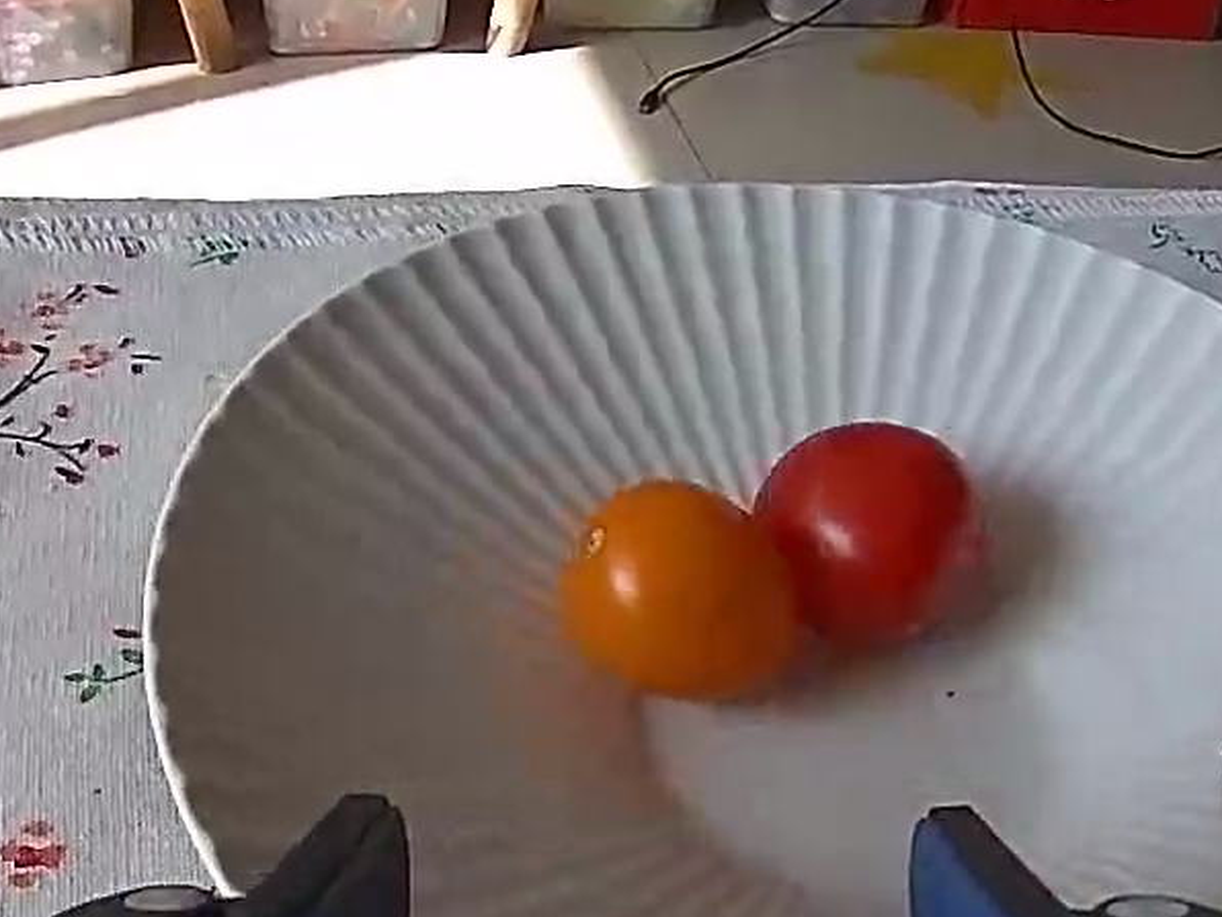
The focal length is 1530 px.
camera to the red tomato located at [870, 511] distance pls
approximately 239 mm
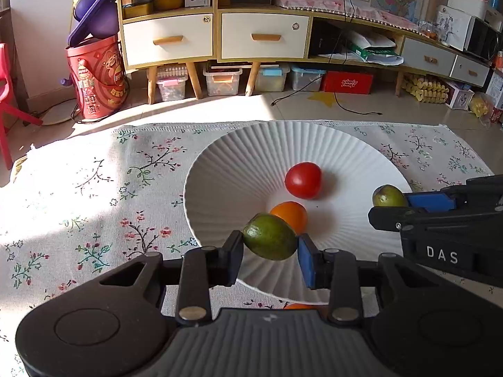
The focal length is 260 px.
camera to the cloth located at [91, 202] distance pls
approximately 231 mm
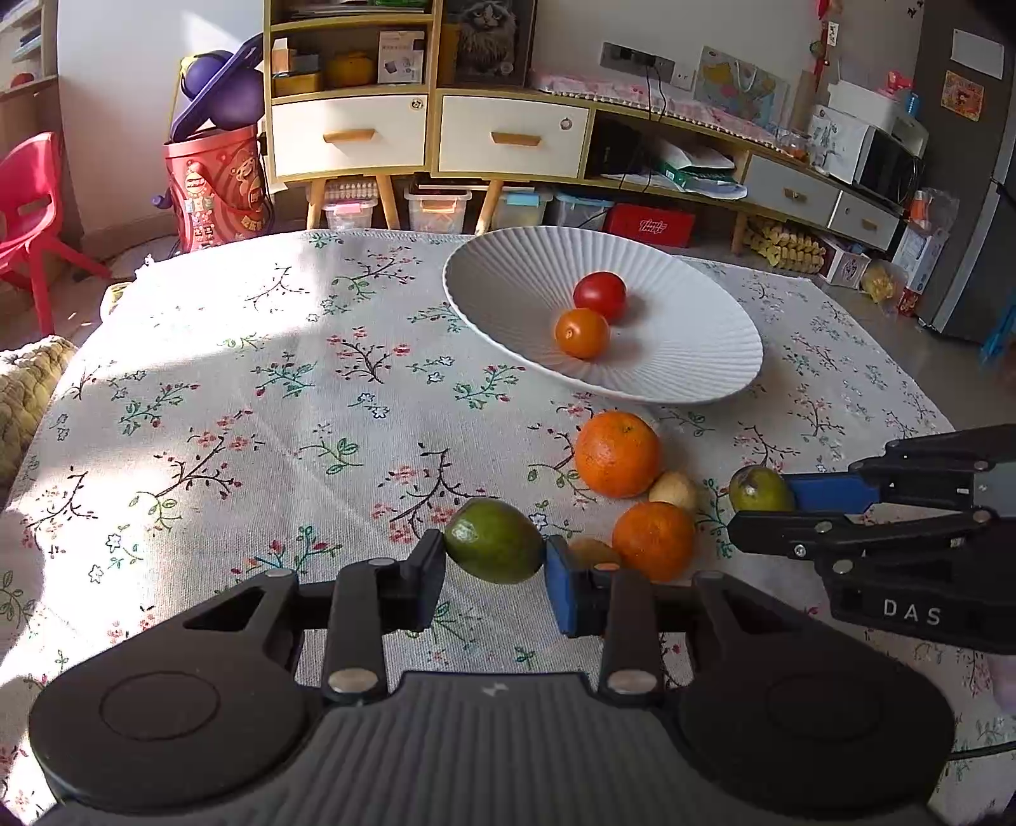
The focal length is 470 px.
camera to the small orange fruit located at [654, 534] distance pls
approximately 181 mm
